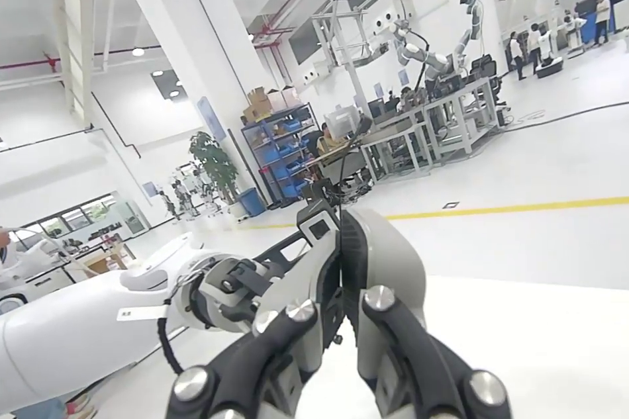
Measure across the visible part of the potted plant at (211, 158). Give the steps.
Real size ≈ 135.6 cm
Edge pixels: (194, 134), (238, 195)
Size in the image = √((238 − 194)² + (195 − 134)²) = 75 px
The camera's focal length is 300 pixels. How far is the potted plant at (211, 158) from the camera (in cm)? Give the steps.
Depth = focal length × real size / size in the image = 300 × 135.6 / 75 = 542.4 cm
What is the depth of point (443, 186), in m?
3.180
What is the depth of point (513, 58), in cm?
545.9
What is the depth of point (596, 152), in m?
2.440
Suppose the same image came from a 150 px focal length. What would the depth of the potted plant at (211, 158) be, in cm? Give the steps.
Depth = focal length × real size / size in the image = 150 × 135.6 / 75 = 271.2 cm
